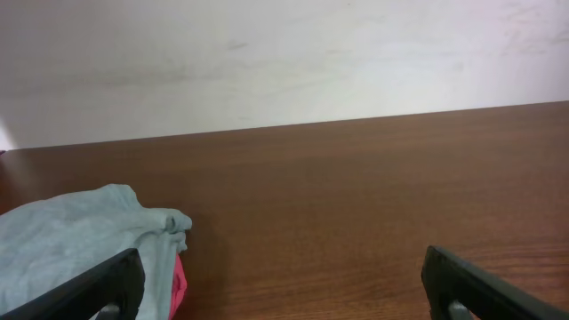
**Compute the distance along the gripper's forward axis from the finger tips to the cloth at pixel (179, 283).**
10.8 cm along the approach axis.

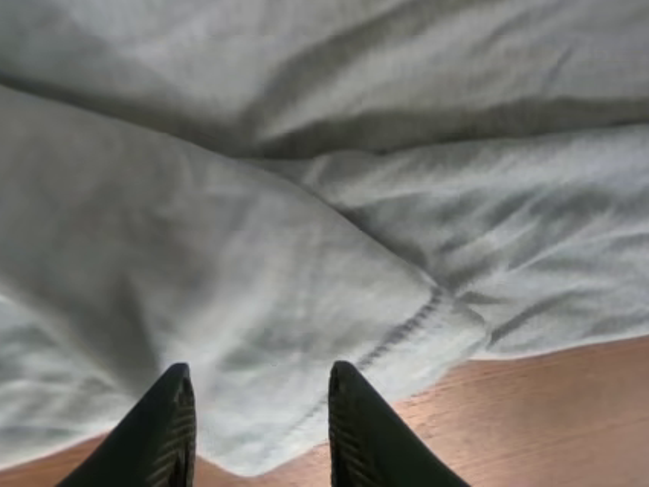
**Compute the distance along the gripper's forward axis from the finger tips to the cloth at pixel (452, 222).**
7.4 cm along the approach axis.

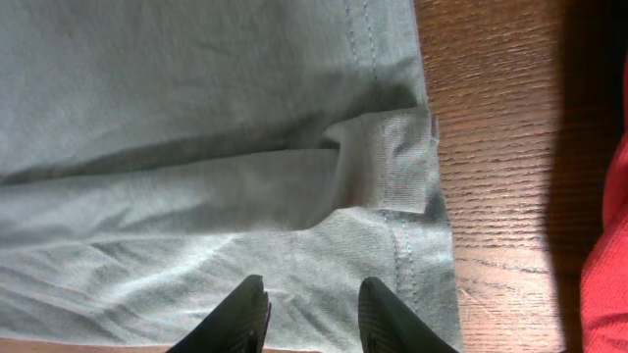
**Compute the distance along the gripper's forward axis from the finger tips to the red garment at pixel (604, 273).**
0.7 cm along the approach axis.

